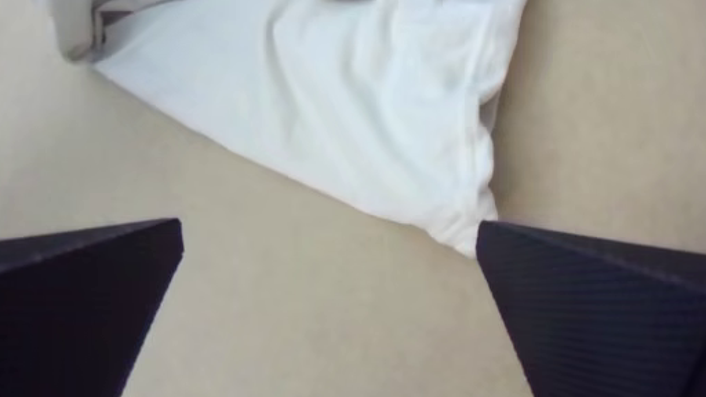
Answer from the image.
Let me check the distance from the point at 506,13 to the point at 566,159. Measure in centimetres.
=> 8.6 cm
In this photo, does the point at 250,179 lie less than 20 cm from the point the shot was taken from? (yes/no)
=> no
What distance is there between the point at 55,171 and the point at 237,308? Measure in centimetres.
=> 22.0 cm
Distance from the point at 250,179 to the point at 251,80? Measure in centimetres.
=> 6.4 cm
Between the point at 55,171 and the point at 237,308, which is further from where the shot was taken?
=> the point at 55,171
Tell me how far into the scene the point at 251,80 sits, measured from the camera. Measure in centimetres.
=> 29.4 cm
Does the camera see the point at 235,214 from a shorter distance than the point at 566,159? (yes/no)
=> no
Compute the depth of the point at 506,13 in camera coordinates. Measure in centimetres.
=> 23.5 cm
